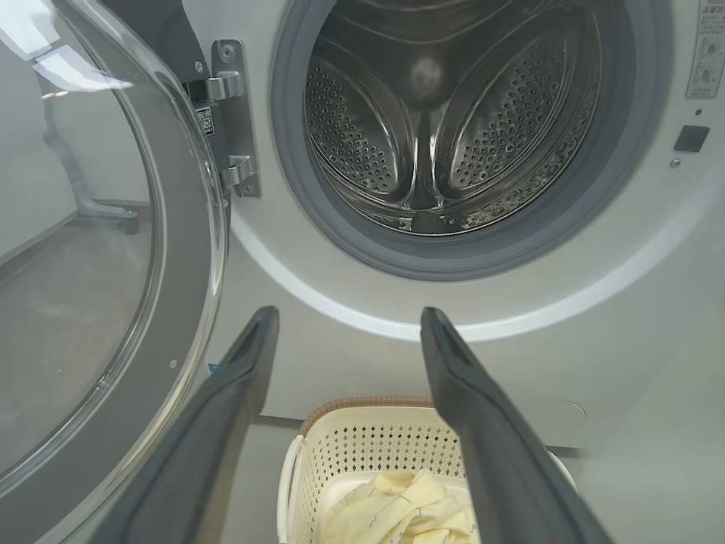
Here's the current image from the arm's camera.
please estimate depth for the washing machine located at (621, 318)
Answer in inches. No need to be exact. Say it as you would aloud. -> Sixteen inches
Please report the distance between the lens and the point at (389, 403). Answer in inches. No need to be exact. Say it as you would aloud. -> Nineteen inches
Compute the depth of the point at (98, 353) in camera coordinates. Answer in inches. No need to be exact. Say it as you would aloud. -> Ten inches
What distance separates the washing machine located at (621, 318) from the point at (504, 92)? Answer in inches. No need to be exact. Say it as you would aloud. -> Fifteen inches
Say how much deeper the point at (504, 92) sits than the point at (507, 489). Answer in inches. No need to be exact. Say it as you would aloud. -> Twenty-one inches
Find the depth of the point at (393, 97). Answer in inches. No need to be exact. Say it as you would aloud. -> Twenty-four inches
